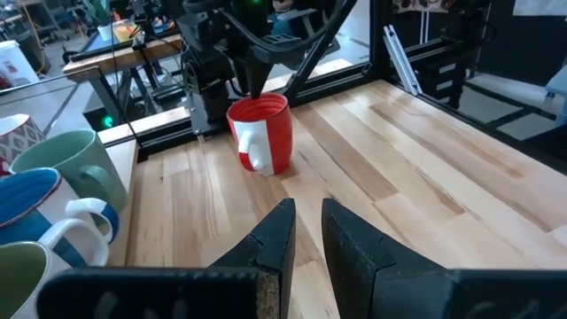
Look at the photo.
Input: Would moving the teal mug at pixel column 91, row 168 a bit to the left, as the camera sees it, bring it sideways closer to the red mug at pixel column 254, row 123?
Output: No.
Input: Seen from the camera, is the motion left or right when the hand shifts sideways from where the teal mug at pixel column 91, row 168 is to where the red mug at pixel column 254, row 123 is?
Output: Right.
